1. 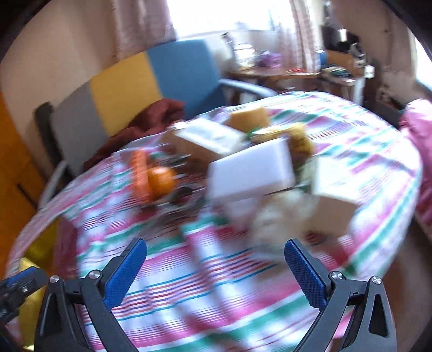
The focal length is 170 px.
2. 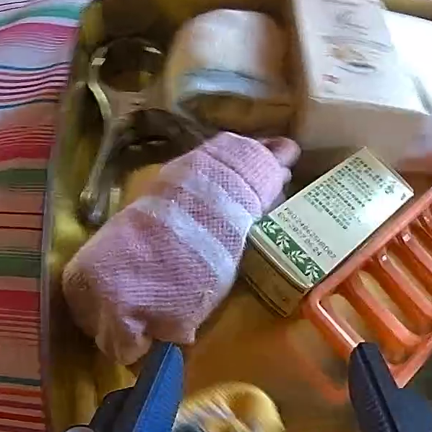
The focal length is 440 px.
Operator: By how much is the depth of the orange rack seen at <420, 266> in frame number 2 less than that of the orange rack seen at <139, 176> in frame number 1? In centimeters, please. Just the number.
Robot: 6.8
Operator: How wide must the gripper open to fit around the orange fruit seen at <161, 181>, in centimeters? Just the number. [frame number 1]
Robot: 4.3
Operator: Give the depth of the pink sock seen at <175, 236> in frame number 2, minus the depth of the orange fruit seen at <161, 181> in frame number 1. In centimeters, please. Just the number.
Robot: -9.6
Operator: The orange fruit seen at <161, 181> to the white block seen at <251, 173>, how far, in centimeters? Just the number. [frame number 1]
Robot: 13.2
